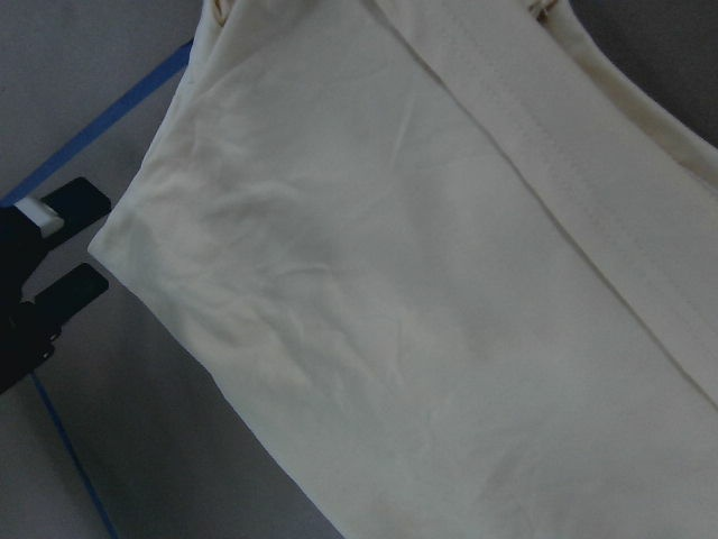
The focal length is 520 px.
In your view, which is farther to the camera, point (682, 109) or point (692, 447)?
point (692, 447)

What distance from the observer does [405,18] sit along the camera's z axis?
0.227 m

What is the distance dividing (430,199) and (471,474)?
0.478 ft

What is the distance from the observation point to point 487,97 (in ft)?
0.726

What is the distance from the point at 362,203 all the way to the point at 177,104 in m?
0.126

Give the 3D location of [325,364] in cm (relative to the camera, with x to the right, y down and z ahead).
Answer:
(-2.0, 5.5, 29.5)

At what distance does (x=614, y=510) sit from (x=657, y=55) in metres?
0.200

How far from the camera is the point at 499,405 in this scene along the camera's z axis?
255mm

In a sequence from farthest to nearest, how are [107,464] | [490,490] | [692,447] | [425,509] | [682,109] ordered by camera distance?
1. [107,464]
2. [425,509]
3. [490,490]
4. [692,447]
5. [682,109]

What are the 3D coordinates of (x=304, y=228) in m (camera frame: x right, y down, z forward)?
(-0.030, -0.021, 0.279)

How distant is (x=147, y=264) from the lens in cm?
33.9

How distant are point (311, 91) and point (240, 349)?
0.160 metres

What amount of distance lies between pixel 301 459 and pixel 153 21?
270 mm

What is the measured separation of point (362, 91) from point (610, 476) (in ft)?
0.702

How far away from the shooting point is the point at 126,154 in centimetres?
32.4

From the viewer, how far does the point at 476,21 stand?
0.706ft

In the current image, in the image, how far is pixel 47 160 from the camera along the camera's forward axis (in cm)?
35.8

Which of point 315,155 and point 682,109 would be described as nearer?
point 682,109

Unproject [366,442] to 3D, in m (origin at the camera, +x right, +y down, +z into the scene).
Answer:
(0.003, 0.100, 0.297)

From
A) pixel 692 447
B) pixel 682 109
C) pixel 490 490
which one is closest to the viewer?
pixel 682 109

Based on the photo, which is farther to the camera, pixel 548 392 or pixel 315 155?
pixel 315 155

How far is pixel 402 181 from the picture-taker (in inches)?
9.77

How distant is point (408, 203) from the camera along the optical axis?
25.0 centimetres
